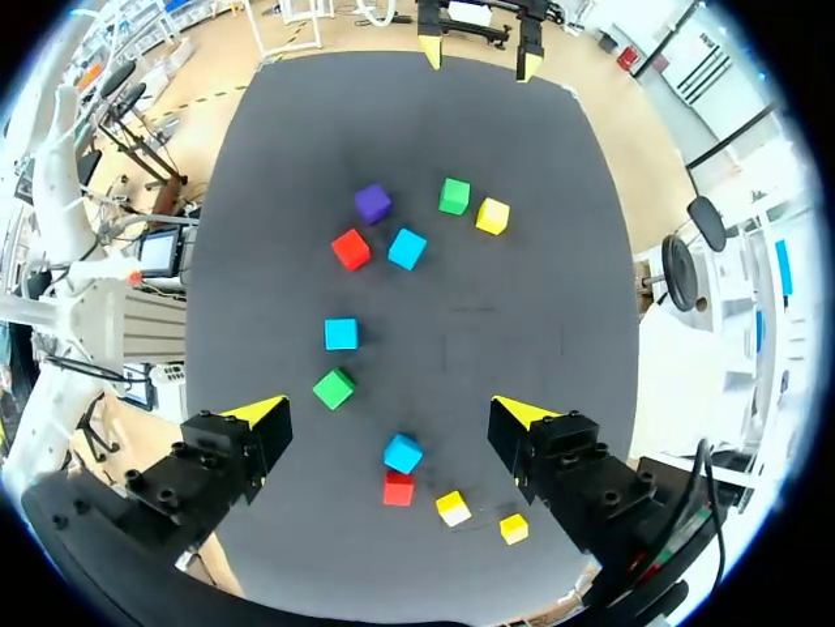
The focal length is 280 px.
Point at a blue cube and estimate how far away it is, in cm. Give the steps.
Position in the image: (407, 247)
Edges: (397, 265), (415, 234)
Size in pixels = √((415 − 397)² + (265 − 234)²) = 36 px
Real size ≈ 3.8 cm
Distance from the camera = focal length × real size / size in pixels = 280 × 3.8 / 36 = 29.6 cm
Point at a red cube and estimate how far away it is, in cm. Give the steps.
Position in the image: (349, 247)
Edges: (339, 259), (364, 241)
Size in pixels = √((364 − 339)² + (259 − 241)²) = 31 px
Real size ≈ 3.3 cm
Distance from the camera = focal length × real size / size in pixels = 280 × 3.3 / 31 = 29.8 cm
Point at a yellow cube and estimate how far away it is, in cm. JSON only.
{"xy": [453, 510], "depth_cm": 24.9}
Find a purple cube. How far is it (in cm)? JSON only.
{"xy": [372, 201], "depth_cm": 28.8}
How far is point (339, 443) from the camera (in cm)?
28.2
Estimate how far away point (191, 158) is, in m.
1.129
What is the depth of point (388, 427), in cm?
28.8
